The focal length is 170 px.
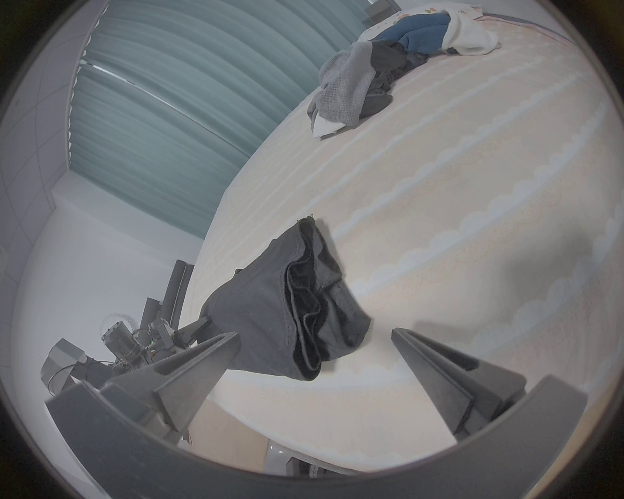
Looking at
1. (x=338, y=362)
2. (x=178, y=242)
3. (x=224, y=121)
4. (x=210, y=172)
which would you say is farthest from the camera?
(x=178, y=242)

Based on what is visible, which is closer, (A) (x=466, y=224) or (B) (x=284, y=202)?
(A) (x=466, y=224)

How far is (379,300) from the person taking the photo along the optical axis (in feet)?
0.43

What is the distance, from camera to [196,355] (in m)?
0.06

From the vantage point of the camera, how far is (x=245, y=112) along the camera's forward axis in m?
1.15

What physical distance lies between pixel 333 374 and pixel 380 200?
177 millimetres

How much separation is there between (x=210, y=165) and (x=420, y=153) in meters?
1.96

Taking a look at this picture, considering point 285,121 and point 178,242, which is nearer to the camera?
point 285,121

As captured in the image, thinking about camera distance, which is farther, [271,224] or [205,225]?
[205,225]

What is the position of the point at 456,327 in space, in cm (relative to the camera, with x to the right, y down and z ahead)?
(9.4, 5.1, 8.3)

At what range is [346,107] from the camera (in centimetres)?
23.2

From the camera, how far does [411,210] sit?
14.0 centimetres

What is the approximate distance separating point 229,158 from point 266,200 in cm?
150.2

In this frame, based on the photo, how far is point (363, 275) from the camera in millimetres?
151

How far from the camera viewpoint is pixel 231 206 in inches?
30.17

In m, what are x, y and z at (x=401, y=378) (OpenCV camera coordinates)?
(0.063, 0.091, 0.092)

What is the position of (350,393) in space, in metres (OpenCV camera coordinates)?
(0.032, 0.118, 0.110)

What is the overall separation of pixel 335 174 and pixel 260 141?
5.041 ft

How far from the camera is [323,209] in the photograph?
234mm

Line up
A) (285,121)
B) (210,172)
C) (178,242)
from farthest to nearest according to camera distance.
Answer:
1. (178,242)
2. (210,172)
3. (285,121)

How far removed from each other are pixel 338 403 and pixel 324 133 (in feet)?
1.38

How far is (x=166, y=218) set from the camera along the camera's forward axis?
1.94 meters

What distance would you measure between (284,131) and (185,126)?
4.140 feet
